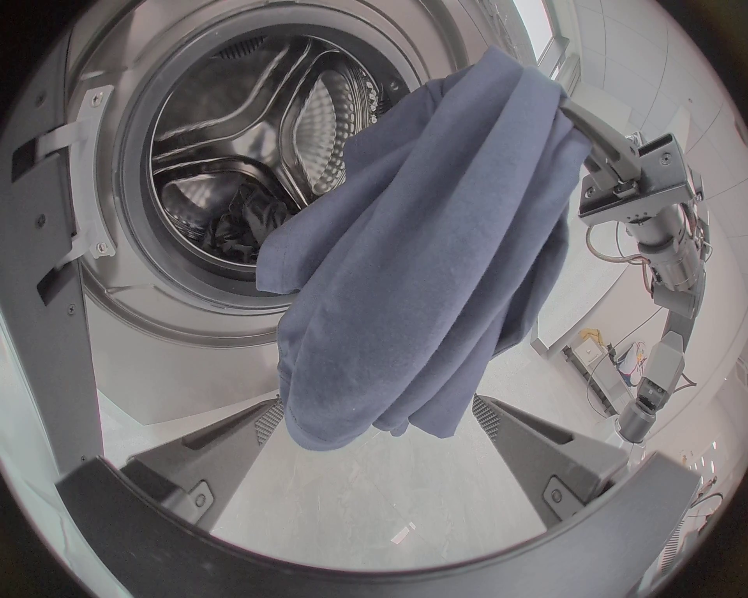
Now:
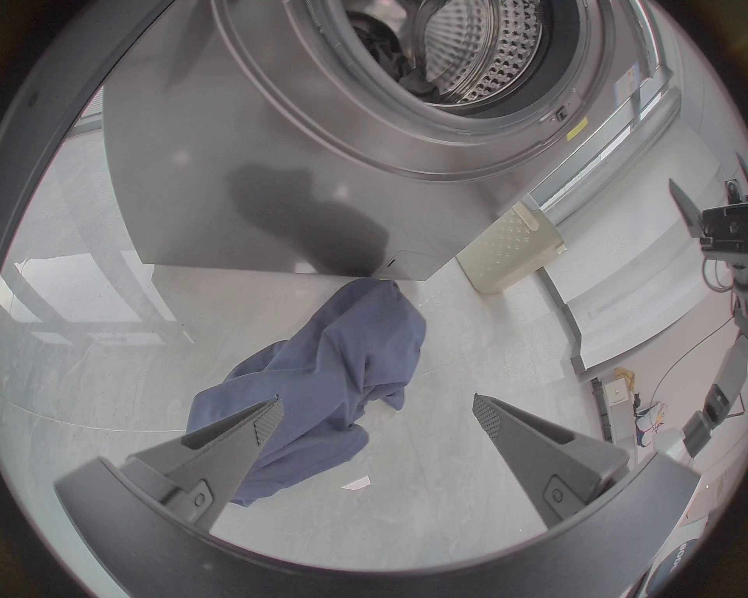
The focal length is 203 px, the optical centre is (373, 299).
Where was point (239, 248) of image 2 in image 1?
[207, 400]
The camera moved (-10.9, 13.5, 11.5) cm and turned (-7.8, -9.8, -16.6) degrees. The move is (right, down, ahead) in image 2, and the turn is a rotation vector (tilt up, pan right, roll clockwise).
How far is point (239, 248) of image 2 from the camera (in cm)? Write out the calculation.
In image 1: (207, 400)
Lens distortion: too large to triangulate
Estimated depth ≈ 25.6 cm
